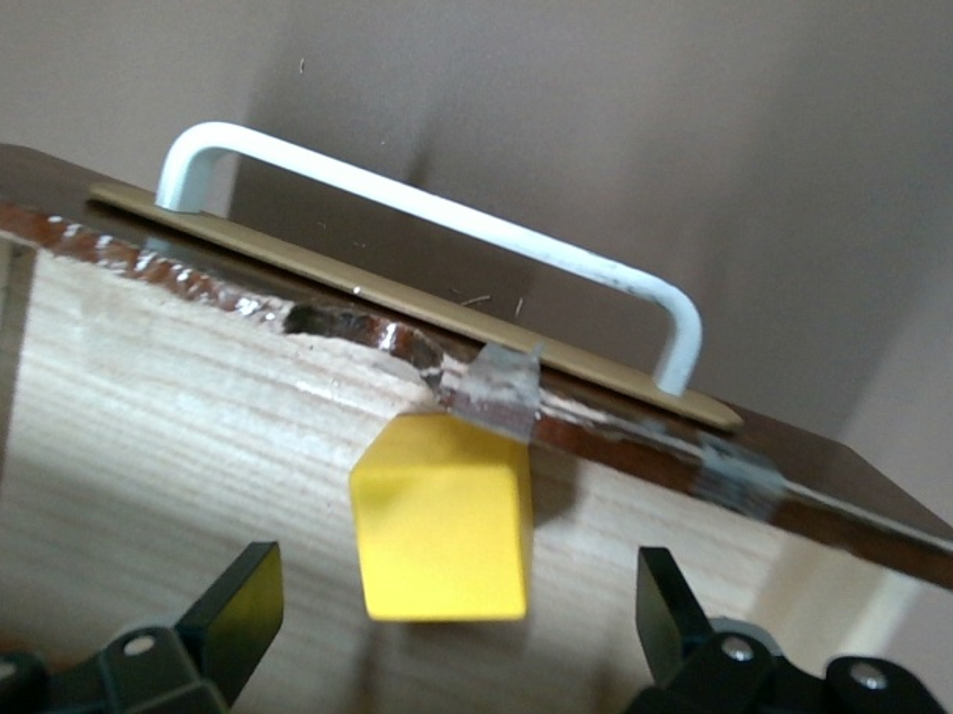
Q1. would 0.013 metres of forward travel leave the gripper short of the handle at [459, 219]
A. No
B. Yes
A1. B

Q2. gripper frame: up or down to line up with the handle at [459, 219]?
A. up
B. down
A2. A

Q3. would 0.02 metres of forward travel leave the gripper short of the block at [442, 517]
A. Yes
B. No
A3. B

